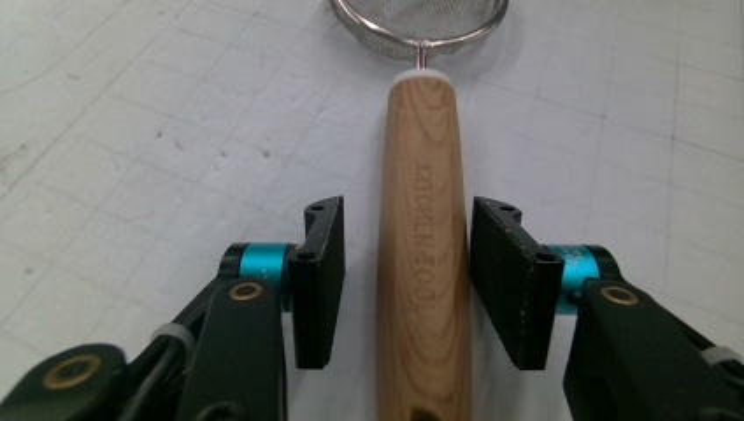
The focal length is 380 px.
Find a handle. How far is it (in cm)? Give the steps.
Position in the image: (422, 264)
Opposite edges: (379, 245), (465, 245)
Apparent size = 465 - 379 = 86 px
Actual size ~ 2.0 cm
Distance = focal length * actual size / apparent size = 380 * 2.0 / 86 = 8.8 cm
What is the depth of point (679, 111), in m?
0.139
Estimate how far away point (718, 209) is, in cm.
12.0
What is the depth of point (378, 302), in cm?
8.9
